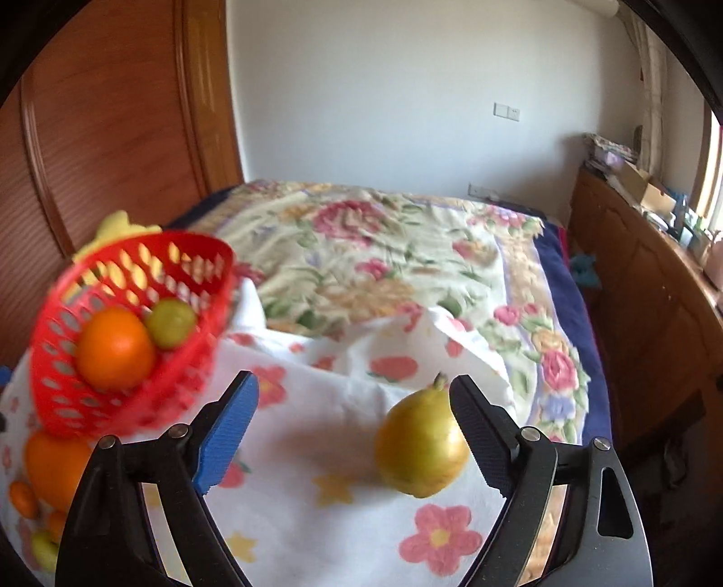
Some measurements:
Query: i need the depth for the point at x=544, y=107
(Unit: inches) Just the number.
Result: 43.1
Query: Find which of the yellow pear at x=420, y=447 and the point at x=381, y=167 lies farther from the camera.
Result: point at x=381, y=167
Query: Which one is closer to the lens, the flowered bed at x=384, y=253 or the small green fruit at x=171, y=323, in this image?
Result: small green fruit
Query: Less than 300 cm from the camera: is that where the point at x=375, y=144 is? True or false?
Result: true
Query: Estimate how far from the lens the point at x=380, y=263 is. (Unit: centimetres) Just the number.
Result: 78.2
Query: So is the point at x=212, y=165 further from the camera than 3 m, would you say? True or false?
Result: false
